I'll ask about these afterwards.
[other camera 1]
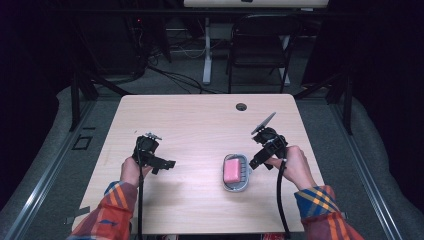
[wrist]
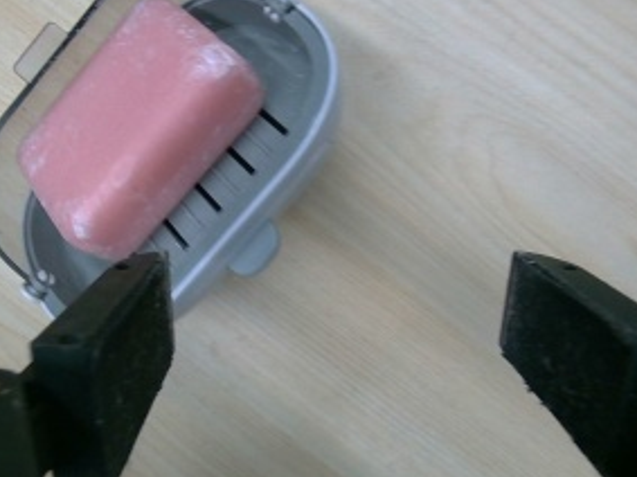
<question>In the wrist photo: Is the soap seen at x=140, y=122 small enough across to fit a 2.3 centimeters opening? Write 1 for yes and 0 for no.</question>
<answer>0</answer>
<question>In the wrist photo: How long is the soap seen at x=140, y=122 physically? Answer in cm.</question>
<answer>7.5 centimeters</answer>
